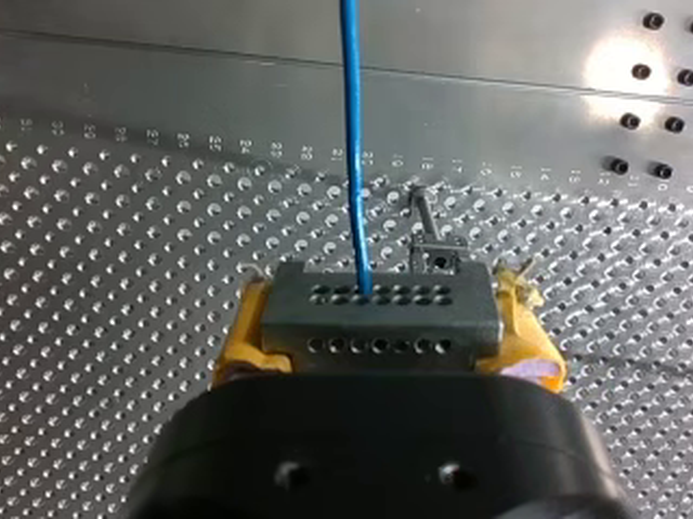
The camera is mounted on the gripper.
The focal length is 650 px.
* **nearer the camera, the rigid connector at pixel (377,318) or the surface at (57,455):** The rigid connector at pixel (377,318).
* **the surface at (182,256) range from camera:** 46 cm.
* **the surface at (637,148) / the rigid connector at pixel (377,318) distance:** 37 cm.
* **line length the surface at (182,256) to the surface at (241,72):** 13 cm.
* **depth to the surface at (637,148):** 42 cm.
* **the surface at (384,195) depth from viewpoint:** 44 cm.
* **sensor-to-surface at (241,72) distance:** 41 cm.
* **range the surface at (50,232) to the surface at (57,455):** 19 cm.
